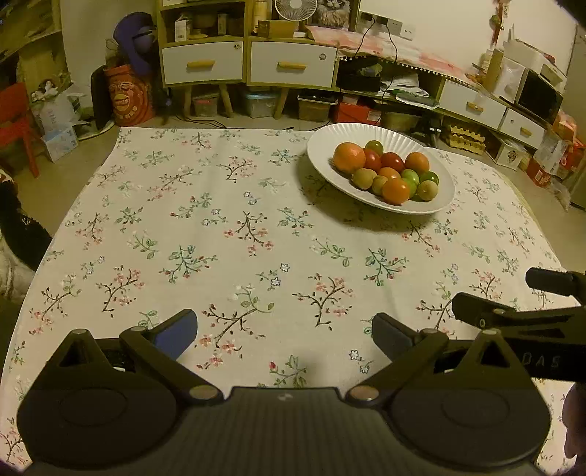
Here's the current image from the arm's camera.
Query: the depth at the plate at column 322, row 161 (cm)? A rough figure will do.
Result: About 33 cm from the camera.
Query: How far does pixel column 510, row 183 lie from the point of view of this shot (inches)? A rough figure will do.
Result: 17 in, roughly.
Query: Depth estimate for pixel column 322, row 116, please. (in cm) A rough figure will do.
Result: Pixel column 322, row 116 sits about 118 cm away.
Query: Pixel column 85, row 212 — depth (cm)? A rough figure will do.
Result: Estimated at 29 cm.
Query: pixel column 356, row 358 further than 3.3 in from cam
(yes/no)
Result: Yes
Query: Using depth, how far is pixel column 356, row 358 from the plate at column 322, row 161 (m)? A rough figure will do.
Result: It's about 0.23 m.
